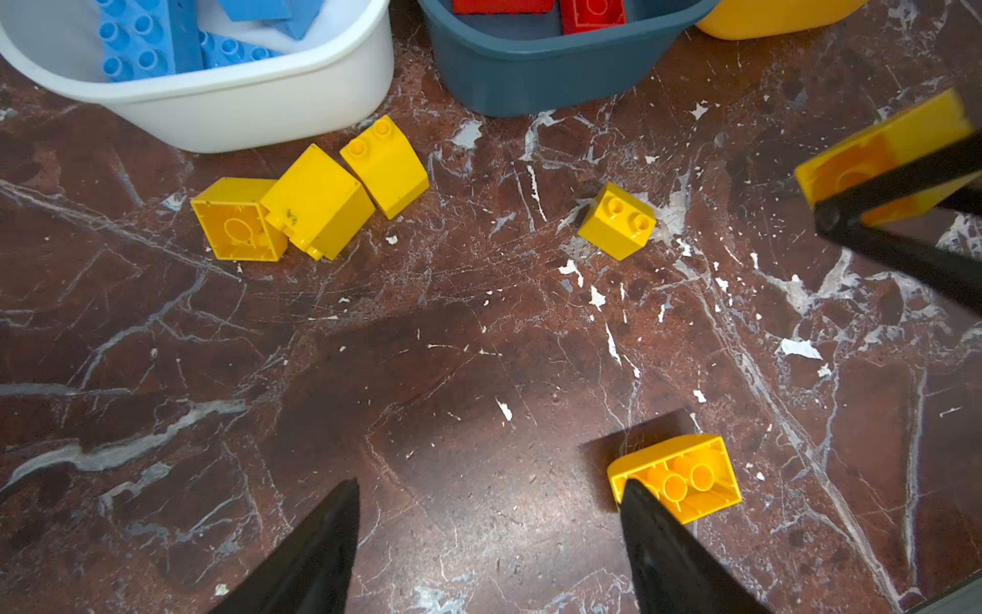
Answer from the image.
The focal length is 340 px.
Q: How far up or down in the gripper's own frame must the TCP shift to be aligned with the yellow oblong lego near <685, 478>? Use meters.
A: down by 0.07
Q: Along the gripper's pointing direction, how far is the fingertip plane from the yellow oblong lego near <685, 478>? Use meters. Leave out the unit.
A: 0.06
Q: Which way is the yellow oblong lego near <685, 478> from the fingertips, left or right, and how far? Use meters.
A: right by 0.10
